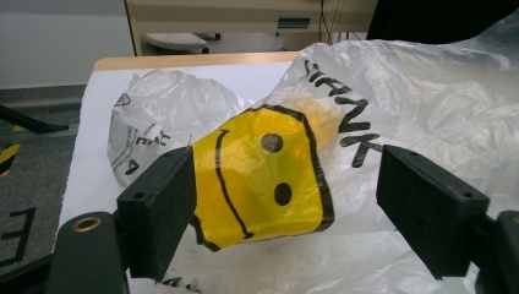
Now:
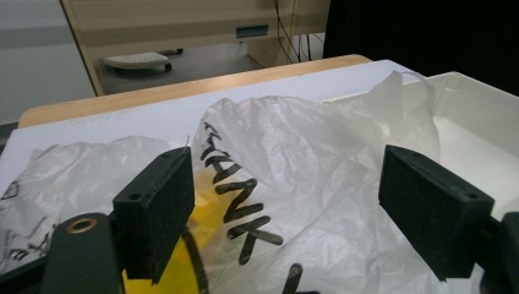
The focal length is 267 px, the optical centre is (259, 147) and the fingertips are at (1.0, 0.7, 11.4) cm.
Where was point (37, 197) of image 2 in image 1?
[146, 107]
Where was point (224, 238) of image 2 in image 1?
[337, 145]
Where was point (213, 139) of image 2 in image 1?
[318, 68]
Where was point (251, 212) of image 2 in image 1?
[360, 129]
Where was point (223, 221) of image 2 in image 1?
[338, 129]
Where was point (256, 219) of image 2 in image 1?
[365, 135]
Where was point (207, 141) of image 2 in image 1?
[313, 69]
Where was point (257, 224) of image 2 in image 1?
[368, 138]
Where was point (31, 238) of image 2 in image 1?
[147, 136]
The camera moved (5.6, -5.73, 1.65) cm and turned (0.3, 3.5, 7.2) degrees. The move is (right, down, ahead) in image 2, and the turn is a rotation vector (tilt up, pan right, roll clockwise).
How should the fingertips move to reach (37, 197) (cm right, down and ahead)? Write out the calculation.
Match in image 1: (146, 107)
Lens distortion: small
Without the rotation = (146, 107) rotated by (-0.3, -3.5, -7.2) degrees = (122, 123)
Disparity in x = 122 - 37 = 85 px
Pixels from centre = 122 - 259 = -137 px
Depth = (focal length × move right - pixels from centre × move ahead) / disparity = (267 × 5.6 - (-137) × 1.65) / 85 = (1495.2 - (-226.05)) / 85 = 1721.25 / 85 = 20.2 cm
Right of the camera ≈ -17.0 cm
Down from the camera ≈ 3.9 cm
From the fingertips = (right, down, depth) - fingertips = (-17.0, 3.9, 20.2) - (1.0, 0.7, 11.4) = (-18.0, 3.2, 8.8) cm
Between the fingers? no
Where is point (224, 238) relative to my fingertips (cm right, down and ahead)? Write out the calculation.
Match in image 1: (337, 145)
Lens distortion: small
Without the rotation = (337, 145) rotated by (-0.3, -3.5, -7.2) degrees = (319, 138)
Disparity in y = 138 - 238 = -100 px
Pixels from centre = 138 - 147 = -9 px
Depth = (focal length × move down - pixels from centre × move ahead) / disparity = (267 × (-5.73) - (-9) × 1.65) / (-100) = (-1529.91 - (-14.85)) / (-100) = -1515.06 / (-100) = 15.2 cm
Right of the camera = (x - centre x) × depth / focal length = (224 - 259) × 15.2 / 267 = -2.0 cm
Down from the camera = (y - centre y) × depth / focal length = (238 - 147) × 15.2 / 267 = 5.2 cm
From the fingertips = (right, down, depth) - fingertips = (-2.0, 5.2, 15.2) - (1.0, 0.7, 11.4) = (-3.0, 4.5, 3.8) cm
Between the fingers? no
